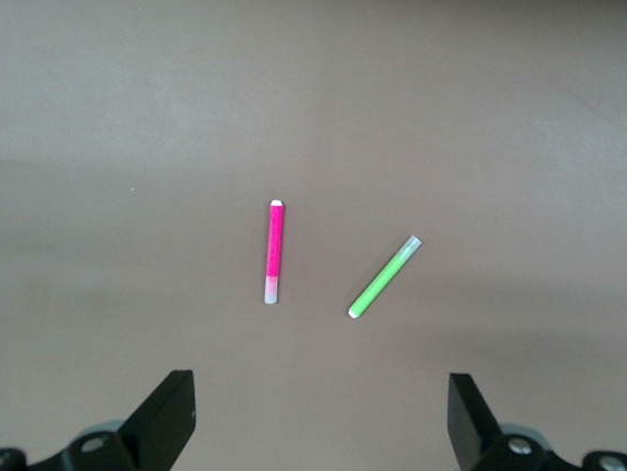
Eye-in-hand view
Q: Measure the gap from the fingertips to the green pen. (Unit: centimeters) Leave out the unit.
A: 39.8
